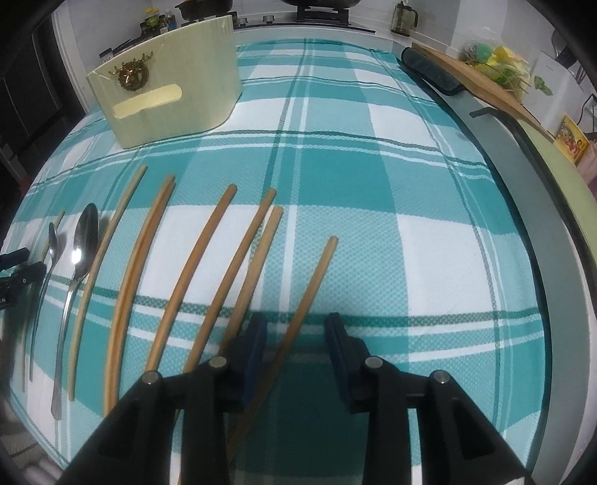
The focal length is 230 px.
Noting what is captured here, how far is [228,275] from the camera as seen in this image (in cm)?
13.7

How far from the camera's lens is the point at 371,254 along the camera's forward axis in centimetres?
14.1

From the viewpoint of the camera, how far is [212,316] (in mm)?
125

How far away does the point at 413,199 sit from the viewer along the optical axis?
162 mm

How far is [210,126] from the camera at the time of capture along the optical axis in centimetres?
20.5

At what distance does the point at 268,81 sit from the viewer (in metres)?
0.265

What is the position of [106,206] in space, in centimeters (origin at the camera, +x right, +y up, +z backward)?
(-18.9, 5.2, -16.7)

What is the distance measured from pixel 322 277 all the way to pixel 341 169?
0.095m

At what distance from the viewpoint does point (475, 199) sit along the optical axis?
0.166 metres

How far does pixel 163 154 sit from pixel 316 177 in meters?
0.163

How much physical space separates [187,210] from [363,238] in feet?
0.430

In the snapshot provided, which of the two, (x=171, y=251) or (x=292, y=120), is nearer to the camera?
(x=171, y=251)

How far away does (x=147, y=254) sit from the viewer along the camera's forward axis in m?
0.144

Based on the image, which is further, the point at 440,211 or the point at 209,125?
the point at 209,125

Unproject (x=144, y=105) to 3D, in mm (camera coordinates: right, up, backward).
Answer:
(-159, 161, -162)

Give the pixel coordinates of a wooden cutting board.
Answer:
(481, 86)

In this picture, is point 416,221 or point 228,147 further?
point 228,147
